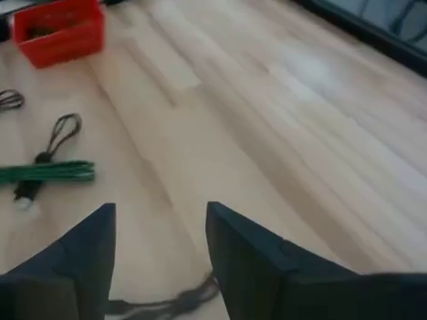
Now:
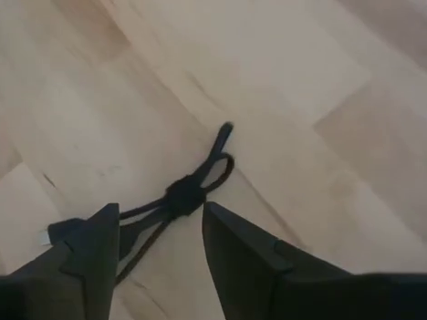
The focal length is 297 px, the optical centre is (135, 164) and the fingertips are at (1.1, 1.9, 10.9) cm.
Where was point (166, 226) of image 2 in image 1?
[173, 318]
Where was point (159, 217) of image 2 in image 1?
[169, 311]
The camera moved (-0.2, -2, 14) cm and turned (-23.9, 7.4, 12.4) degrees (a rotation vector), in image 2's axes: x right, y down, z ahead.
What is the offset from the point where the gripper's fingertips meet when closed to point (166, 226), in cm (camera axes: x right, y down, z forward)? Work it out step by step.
Match in image 1: (173, 318)
Lens distortion: small
Corrected for the turn = (173, 318) rotated by (23.9, -7.4, -12.4) degrees = (148, 176)
Disparity in y = 176 - 226 = -50 px
Pixels from centre = 176 - 164 = 12 px
Depth = (focal length × move down - pixels from centre × move ahead) / disparity = (297 × (-2) - 12 × 14) / (-50) = (-594 - 168) / (-50) = -762 / (-50) = 15.2 cm
Right of the camera = (x - centre x) × depth / focal length = (166 - 135) × 15.2 / 297 = 1.6 cm
Down from the camera = (y - centre y) × depth / focal length = (226 - 164) × 15.2 / 297 = 3.2 cm
From the fingertips = (right, down, depth) - fingertips = (1.6, 3.2, 15.2) - (1.1, 1.9, 10.9) = (0.5, 1.3, 4.3) cm
Between the fingers? no
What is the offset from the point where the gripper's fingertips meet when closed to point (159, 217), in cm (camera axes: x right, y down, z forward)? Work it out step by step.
Match in image 1: (169, 311)
Lens distortion: small
Corrected for the turn = (169, 311) rotated by (23.9, -7.4, -12.4) degrees = (144, 171)
Disparity in y = 171 - 217 = -46 px
Pixels from centre = 171 - 164 = 7 px
Depth = (focal length × move down - pixels from centre × move ahead) / disparity = (297 × (-2) - 7 × 14) / (-46) = (-594 - 98) / (-46) = -692 / (-46) = 15.0 cm
Right of the camera = (x - centre x) × depth / focal length = (159 - 135) × 15.0 / 297 = 1.2 cm
Down from the camera = (y - centre y) × depth / focal length = (217 - 164) × 15.0 / 297 = 2.7 cm
From the fingertips = (right, down, depth) - fingertips = (1.2, 2.7, 15.0) - (1.1, 1.9, 10.9) = (0.1, 0.8, 4.1) cm
Between the fingers? no
